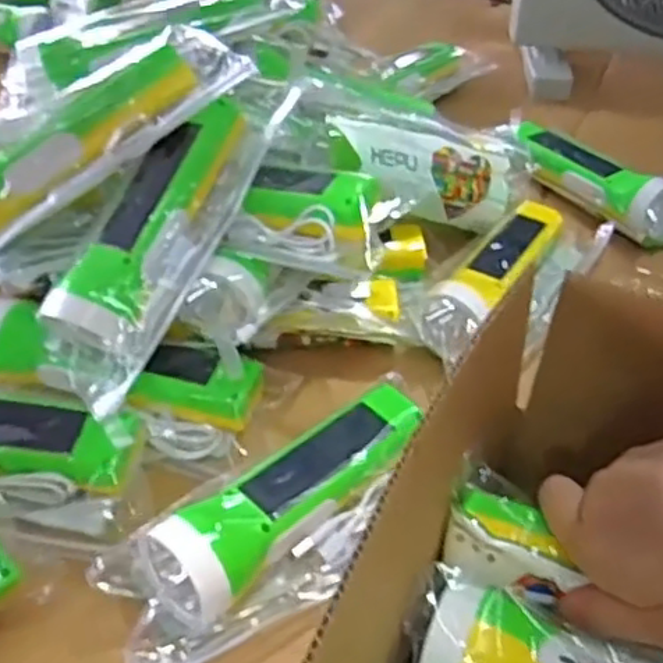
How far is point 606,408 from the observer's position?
34.9 cm

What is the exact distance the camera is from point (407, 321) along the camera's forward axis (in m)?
0.53

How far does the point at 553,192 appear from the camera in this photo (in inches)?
26.50

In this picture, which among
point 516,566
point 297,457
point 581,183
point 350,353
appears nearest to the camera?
point 516,566

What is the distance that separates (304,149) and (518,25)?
1.225 ft

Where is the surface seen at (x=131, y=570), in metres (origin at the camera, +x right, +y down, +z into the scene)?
(-0.096, 0.117, 0.422)

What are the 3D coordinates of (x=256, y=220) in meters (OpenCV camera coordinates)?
(-0.044, -0.070, 0.503)

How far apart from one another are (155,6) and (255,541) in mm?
400

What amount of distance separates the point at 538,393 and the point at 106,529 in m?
0.24

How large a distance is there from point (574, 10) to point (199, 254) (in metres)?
0.53

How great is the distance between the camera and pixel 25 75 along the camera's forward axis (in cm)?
56.8

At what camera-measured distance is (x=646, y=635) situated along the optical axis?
0.27m

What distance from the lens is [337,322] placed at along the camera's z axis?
53.1 cm

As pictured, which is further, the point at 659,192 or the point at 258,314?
the point at 659,192

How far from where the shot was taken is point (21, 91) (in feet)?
1.88

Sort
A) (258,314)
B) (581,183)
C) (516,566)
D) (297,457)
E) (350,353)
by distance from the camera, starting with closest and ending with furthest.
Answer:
1. (516,566)
2. (297,457)
3. (258,314)
4. (350,353)
5. (581,183)

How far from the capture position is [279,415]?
51.2cm

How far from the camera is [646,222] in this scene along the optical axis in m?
0.62

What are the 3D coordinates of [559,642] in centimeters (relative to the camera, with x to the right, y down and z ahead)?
(8.5, 11.4, 29.3)

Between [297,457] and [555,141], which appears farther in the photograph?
[555,141]

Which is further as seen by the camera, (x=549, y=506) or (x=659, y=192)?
(x=659, y=192)

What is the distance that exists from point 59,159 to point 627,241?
424 mm

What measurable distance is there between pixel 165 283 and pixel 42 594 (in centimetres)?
16.6
